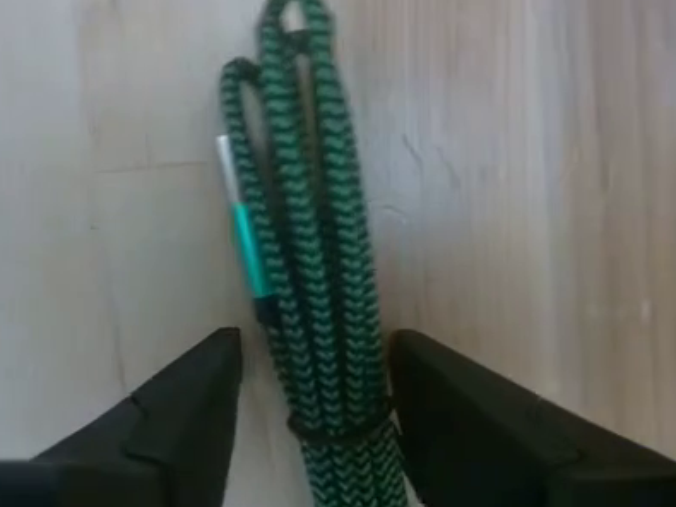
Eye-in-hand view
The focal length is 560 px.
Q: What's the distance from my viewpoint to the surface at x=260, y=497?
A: approx. 10.9 centimetres
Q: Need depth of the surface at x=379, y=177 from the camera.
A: approx. 10.6 centimetres
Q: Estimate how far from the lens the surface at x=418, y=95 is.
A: approx. 10.6 centimetres
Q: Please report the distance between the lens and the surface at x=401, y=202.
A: approx. 10.7 centimetres
